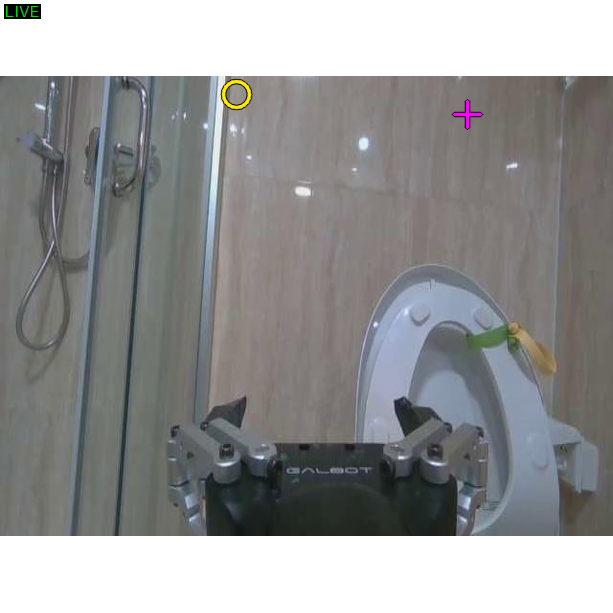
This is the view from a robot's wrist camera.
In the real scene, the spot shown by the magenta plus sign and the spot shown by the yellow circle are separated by 74 centimeters, point to point.
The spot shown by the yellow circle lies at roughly 97 centimeters from the camera.
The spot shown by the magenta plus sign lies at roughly 97 centimeters from the camera.
